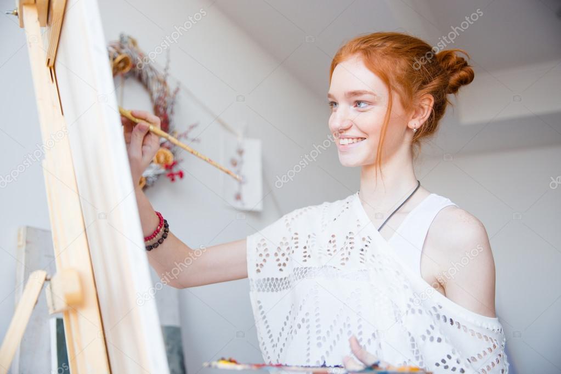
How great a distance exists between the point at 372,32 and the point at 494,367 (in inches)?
68.0

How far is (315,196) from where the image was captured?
315 centimetres

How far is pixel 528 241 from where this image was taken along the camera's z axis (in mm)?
3131

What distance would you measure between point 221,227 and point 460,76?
130cm

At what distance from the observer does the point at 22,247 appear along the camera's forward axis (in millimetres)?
1567

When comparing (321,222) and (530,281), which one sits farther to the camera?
(530,281)

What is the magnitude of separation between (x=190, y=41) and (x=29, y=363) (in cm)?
150

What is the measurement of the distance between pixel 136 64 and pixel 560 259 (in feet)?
7.90

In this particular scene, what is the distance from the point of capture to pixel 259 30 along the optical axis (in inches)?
108

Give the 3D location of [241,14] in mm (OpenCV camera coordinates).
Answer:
(-182, -806, 2676)

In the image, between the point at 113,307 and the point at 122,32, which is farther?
the point at 122,32

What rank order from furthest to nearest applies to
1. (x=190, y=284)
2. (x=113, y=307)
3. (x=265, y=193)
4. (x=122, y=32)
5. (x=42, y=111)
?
(x=265, y=193), (x=122, y=32), (x=190, y=284), (x=42, y=111), (x=113, y=307)

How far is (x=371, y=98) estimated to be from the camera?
53.0 inches

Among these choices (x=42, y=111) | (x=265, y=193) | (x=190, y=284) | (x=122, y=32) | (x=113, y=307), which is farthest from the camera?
(x=265, y=193)

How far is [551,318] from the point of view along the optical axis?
3.03 m

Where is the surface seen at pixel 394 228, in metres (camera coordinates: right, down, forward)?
(0.26, 0.10, 1.33)

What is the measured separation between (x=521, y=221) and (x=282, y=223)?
2.12 meters

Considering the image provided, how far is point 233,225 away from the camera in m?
2.55

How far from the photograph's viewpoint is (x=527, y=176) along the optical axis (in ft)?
10.3

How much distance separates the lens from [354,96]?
1356 mm

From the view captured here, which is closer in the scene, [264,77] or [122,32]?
[122,32]

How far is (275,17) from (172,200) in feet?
3.29

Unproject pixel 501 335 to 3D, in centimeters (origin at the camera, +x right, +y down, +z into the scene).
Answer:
(47, 31, 121)
